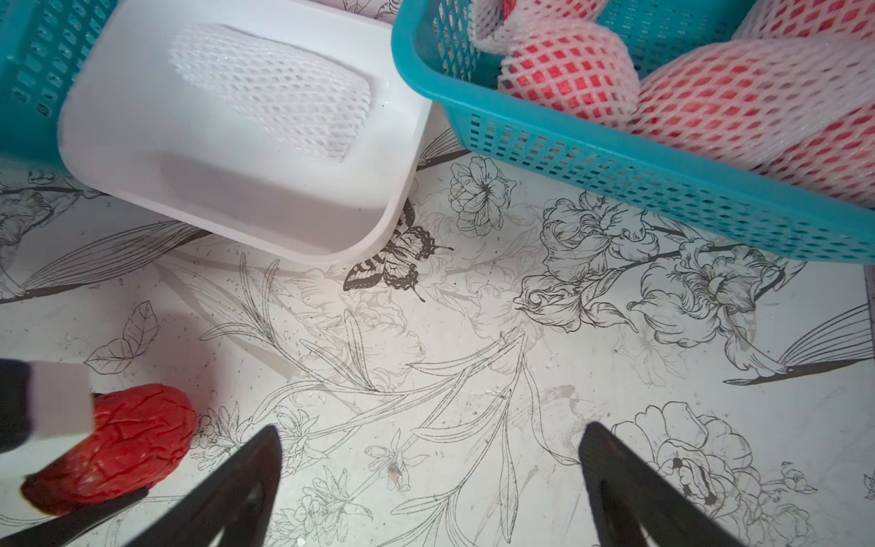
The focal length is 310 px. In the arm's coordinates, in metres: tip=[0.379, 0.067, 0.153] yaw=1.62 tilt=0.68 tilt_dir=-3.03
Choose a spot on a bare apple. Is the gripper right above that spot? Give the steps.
Bare apple: pixel (117, 440)
Where the gripper would land: (440, 383)
Gap right in the picture ~ -0.183 m
Gap up in the picture ~ -0.024 m
Picture right, in the arm's axes = (cos(yaw), sin(yaw)) = (cos(1.62), sin(1.62)) = (-0.049, 0.999)
Picture up, in the arm's axes = (-sin(yaw), cos(yaw)) = (-0.999, -0.049)
Move = gap right * picture right + gap up * picture up = -0.183 * (-0.049, 0.999) + (-0.024) * (-0.999, -0.049) = (0.033, -0.182) m
New position = tip + move = (0.379, 0.067) + (0.033, -0.182) = (0.412, -0.115) m
Length of the move = sqrt(0.033**2 + (-0.182)**2) = 0.185 m
Lined up (within 0.02 m)? 0.185 >= 0.02, so no
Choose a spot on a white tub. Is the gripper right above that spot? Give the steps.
White tub: pixel (228, 204)
Where the gripper would land: (440, 383)
Gap right in the picture ~ -0.181 m
Gap up in the picture ~ 0.134 m
Picture right, in the arm's axes = (cos(yaw), sin(yaw)) = (cos(1.62), sin(1.62)) = (-0.049, 0.999)
Picture up, in the arm's axes = (-sin(yaw), cos(yaw)) = (-0.999, -0.049)
Move = gap right * picture right + gap up * picture up = -0.181 * (-0.049, 0.999) + 0.134 * (-0.999, -0.049) = (-0.125, -0.187) m
New position = tip + move = (0.379, 0.067) + (-0.125, -0.187) = (0.254, -0.120) m
Length of the move = sqrt((-0.125)**2 + (-0.187)**2) = 0.225 m
Lined up (within 0.02 m)? 0.225 >= 0.02, so no
